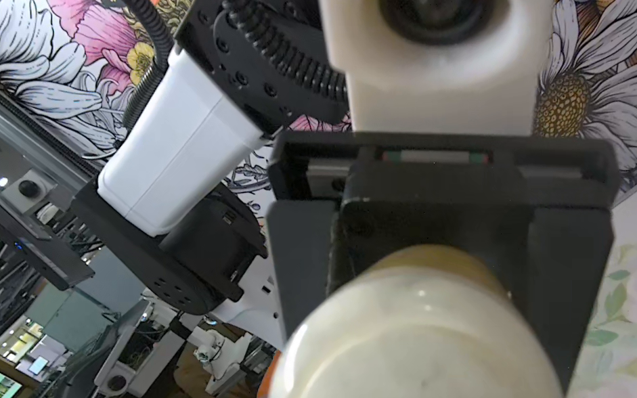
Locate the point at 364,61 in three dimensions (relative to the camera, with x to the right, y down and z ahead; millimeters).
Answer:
(9, -23, 89)

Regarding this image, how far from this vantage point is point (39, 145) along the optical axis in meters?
0.743

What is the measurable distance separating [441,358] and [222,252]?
35.4 centimetres

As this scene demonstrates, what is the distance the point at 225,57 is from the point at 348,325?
18.8 centimetres

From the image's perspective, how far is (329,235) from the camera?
0.417 ft

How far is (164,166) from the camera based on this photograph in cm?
32.2

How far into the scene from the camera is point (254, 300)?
1.336 feet

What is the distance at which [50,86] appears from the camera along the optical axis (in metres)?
0.735

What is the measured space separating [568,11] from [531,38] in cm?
59.6

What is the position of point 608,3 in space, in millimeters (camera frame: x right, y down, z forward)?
(360, -225, 555)

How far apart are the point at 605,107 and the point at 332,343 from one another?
2.213ft

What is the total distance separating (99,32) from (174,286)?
0.424 m

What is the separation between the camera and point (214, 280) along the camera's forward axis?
39.1 centimetres

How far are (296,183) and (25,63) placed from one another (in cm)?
70.5

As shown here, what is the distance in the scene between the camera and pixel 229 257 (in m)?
0.403

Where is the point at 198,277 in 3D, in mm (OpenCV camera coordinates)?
(-94, 62, 389)

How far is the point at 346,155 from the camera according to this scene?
14.2 cm

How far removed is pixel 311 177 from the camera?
0.457 feet
